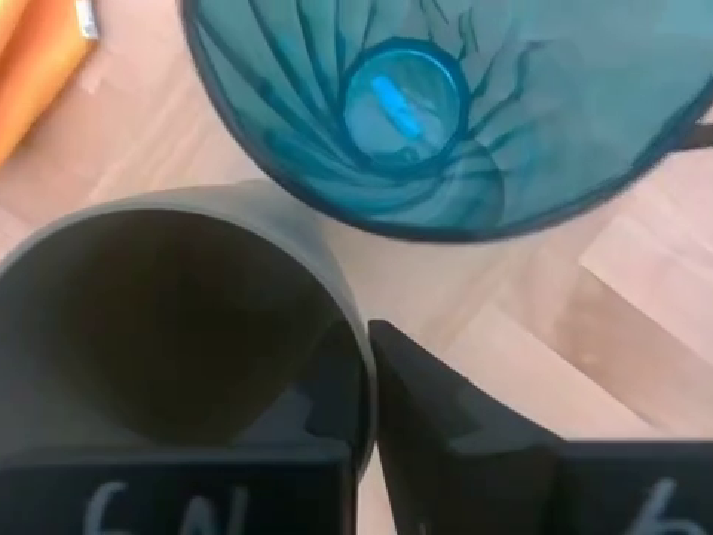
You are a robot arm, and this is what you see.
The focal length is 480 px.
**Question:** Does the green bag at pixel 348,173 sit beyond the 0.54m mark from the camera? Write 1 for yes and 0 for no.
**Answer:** There isn't a green bag in this view.

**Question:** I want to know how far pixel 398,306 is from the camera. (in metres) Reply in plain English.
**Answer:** Maybe 0.248m.

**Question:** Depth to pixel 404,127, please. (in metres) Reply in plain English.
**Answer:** Estimated at 0.234m.

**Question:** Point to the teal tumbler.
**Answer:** 438,104

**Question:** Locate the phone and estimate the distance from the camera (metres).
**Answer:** This image doesn't seem to have a phone in it.

